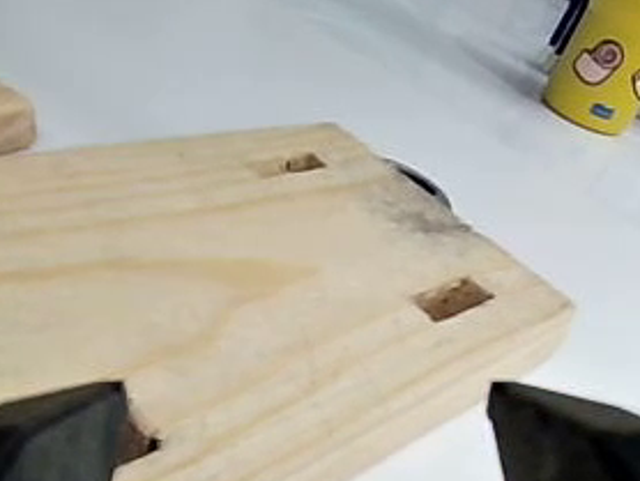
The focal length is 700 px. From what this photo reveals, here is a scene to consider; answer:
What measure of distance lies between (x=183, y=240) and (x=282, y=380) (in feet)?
0.196

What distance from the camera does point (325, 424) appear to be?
0.162 meters

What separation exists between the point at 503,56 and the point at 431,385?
0.516 metres

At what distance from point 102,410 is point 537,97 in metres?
0.542

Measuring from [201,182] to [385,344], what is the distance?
0.087 m

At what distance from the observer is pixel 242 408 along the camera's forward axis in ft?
0.519

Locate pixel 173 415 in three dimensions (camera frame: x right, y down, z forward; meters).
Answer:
(-0.033, 0.039, 0.151)

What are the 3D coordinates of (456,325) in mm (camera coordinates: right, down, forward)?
(42, 26, 217)

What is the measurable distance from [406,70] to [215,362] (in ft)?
1.273

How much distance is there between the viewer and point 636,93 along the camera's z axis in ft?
1.771

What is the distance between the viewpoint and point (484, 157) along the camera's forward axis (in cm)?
42.7

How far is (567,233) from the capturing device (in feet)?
1.241

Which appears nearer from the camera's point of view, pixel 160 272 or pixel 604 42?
pixel 160 272

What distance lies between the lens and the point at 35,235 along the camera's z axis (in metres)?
0.188

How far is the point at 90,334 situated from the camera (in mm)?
164

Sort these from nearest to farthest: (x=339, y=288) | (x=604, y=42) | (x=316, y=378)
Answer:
(x=316, y=378) → (x=339, y=288) → (x=604, y=42)

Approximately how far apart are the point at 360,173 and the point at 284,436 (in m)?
0.148

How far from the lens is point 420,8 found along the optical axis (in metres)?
0.688

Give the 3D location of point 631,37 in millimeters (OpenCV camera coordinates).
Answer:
(211, -133, 522)

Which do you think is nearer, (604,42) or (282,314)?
(282,314)

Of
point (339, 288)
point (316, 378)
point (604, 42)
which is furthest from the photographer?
point (604, 42)

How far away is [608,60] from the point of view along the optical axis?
0.532 metres
